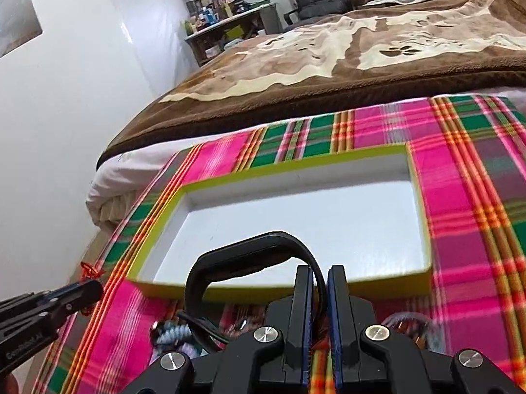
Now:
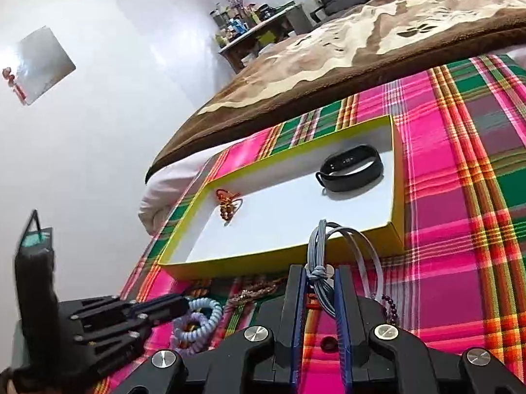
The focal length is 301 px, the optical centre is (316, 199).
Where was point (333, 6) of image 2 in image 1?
[307, 11]
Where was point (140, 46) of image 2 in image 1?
[110, 20]
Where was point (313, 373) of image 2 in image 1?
out of view
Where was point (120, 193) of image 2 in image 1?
[66, 174]
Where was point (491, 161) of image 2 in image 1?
[504, 207]
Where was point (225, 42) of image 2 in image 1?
[193, 30]
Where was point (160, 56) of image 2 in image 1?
[127, 34]
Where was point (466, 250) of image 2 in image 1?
[490, 294]
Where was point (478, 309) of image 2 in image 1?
[505, 350]
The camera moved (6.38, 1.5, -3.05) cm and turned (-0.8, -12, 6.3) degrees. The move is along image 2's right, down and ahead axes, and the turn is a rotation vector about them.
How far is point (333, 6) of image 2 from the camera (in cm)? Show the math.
Same point in image 1: (307, 11)
Lens distortion: too large to triangulate
Depth ~ 213.9 cm
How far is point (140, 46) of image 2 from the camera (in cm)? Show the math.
Same point in image 1: (110, 20)
Lens distortion: too large to triangulate
Depth ~ 159.1 cm
